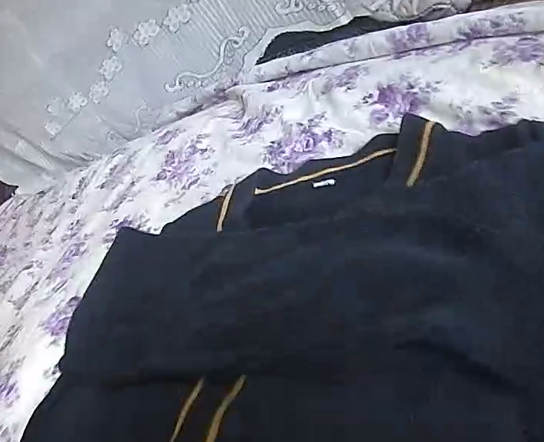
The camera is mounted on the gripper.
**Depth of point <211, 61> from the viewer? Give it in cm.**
67.7cm.

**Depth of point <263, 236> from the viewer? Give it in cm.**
28.2cm.

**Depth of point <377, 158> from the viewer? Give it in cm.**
29.6cm.

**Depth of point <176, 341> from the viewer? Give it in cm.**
23.2cm.

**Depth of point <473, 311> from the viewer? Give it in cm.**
14.5cm.

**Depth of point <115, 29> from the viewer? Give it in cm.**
69.2cm.

